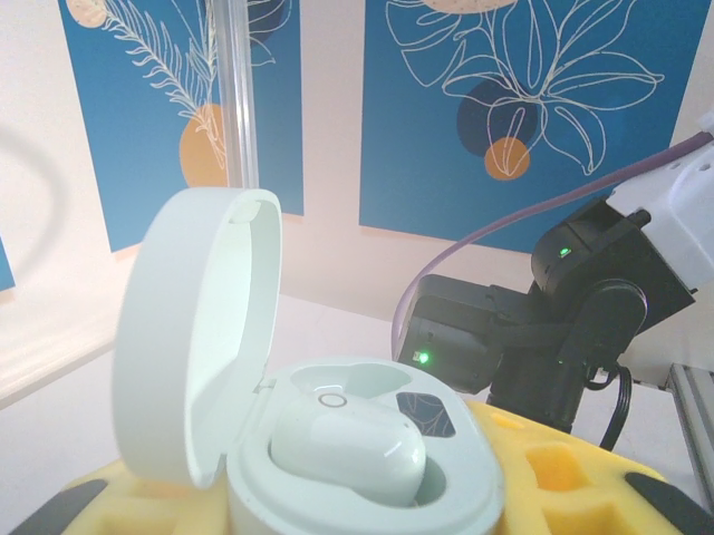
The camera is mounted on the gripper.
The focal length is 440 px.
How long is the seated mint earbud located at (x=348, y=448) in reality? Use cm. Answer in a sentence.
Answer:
The longest side of the seated mint earbud located at (x=348, y=448) is approximately 2.3 centimeters.
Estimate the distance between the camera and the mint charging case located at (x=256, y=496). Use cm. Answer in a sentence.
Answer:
The mint charging case located at (x=256, y=496) has a depth from the camera of 5.6 centimeters.
